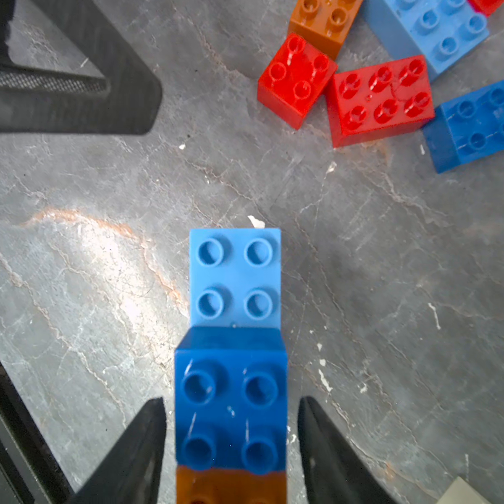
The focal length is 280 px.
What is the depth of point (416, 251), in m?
0.167
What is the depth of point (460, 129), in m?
0.147
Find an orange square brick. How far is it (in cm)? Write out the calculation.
Location: (213, 485)
Edges: (176, 485), (286, 485)
Span in the image = 286 - 176 = 110 px
Actual span ≈ 3.1 cm
Depth = focal length × actual span / span in the image = 280 × 3.1 / 110 = 7.9 cm
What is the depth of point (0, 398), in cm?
18.8
